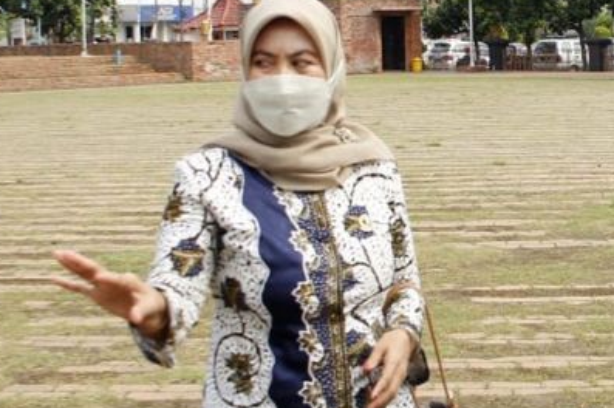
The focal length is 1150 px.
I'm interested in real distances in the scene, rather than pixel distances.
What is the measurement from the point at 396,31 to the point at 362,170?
46.7 m

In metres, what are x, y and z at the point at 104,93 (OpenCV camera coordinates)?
(-5.53, -3.05, 31.97)

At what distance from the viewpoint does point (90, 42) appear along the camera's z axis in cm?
5164

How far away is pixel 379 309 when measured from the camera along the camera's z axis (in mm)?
2517

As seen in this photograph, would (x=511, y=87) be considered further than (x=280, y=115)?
Yes

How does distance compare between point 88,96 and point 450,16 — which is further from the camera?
point 450,16

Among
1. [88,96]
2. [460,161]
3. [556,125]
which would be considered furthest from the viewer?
[88,96]

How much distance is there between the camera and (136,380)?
543cm

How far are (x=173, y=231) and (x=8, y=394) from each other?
3118mm

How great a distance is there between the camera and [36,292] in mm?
7247

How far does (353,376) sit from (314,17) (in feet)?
2.54

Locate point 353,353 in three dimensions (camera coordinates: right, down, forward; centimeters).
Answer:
(10, 31, 244)

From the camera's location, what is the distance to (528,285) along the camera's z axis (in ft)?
22.5

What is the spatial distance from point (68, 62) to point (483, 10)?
1748 cm

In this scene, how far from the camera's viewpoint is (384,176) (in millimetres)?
2574

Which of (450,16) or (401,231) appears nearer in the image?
(401,231)

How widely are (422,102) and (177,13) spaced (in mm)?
56717

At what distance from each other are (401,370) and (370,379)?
0.07m

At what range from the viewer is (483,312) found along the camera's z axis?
628cm

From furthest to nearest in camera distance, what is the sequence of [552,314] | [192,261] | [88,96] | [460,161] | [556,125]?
[88,96]
[556,125]
[460,161]
[552,314]
[192,261]

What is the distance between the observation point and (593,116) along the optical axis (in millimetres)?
19497

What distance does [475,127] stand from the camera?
58.4ft

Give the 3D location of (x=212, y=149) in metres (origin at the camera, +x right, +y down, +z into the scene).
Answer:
(-0.20, -0.12, 2.53)
